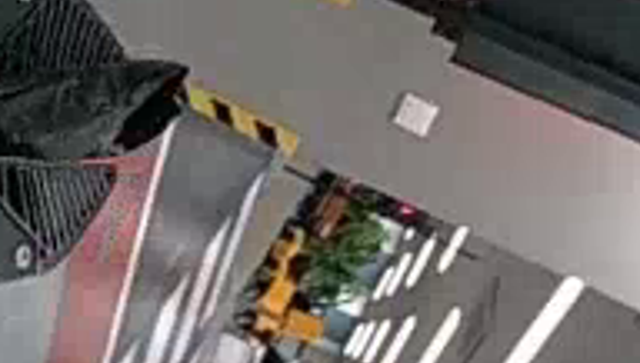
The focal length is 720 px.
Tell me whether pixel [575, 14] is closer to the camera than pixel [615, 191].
Yes.

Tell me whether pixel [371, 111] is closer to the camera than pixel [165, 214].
Yes.

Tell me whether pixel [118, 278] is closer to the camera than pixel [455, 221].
No.

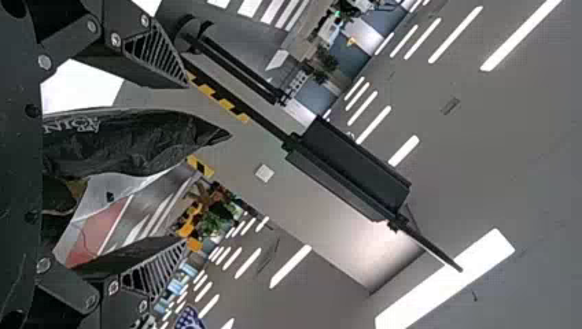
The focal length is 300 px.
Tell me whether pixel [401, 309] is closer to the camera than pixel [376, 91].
Yes.

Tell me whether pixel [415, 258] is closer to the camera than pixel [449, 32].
Yes.

